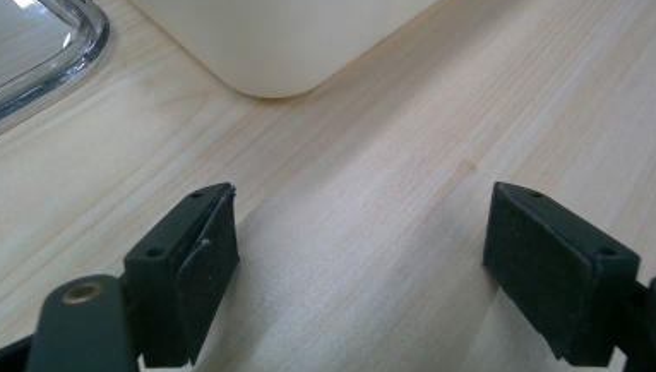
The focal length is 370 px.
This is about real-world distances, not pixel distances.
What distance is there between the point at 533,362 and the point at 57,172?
0.15 metres

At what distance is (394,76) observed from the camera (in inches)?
5.51

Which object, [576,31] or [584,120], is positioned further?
[576,31]

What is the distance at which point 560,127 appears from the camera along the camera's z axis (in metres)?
0.13

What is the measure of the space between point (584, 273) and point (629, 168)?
0.287ft

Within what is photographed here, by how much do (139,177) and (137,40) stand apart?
0.07 m

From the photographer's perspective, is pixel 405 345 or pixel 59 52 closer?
pixel 405 345

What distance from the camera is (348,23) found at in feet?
0.39

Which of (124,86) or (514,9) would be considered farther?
(514,9)

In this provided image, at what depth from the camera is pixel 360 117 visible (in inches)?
5.11

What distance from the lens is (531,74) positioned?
0.466ft

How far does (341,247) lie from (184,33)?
0.306ft

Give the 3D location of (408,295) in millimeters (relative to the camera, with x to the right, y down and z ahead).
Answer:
(22, 29, 100)

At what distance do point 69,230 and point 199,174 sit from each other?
4.0cm

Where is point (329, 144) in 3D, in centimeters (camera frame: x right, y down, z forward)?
(0.0, -1.4, 12.4)

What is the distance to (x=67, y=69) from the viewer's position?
0.446 feet

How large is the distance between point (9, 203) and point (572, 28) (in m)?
0.22

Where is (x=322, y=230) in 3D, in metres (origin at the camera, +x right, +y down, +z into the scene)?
(-0.002, 0.013, 0.109)

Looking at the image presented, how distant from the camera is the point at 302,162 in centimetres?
12.0

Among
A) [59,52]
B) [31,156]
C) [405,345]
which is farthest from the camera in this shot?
[59,52]

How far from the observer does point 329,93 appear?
0.443 feet

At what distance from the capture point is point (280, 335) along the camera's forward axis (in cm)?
9.5

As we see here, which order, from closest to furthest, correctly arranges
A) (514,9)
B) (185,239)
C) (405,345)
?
(185,239) → (405,345) → (514,9)
